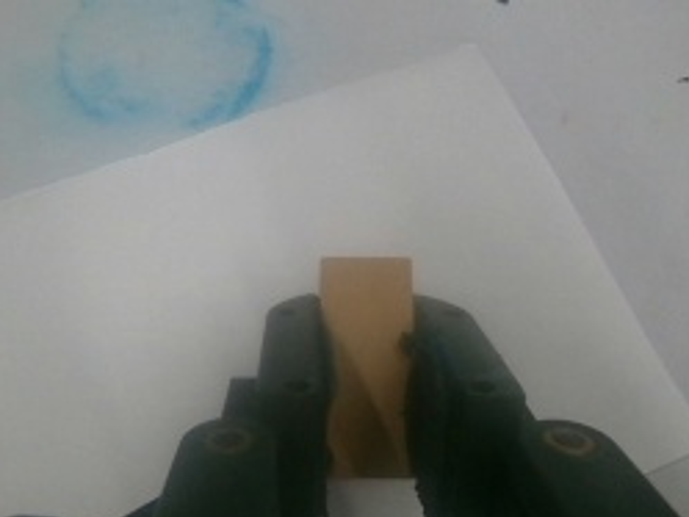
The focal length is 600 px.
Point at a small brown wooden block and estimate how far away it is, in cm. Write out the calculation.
Pixel: (366, 283)
Edge pixels: (368, 258), (368, 476)
Size in the image = 476 - 258 = 218 px
Actual size ~ 3.4 cm
Distance = focal length * actual size / size in the image = 600 * 3.4 / 218 = 9.4 cm
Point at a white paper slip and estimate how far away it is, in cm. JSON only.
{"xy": [40, 333], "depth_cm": 11.8}
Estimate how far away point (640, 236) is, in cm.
12.5
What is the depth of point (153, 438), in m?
0.112
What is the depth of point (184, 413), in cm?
11.3
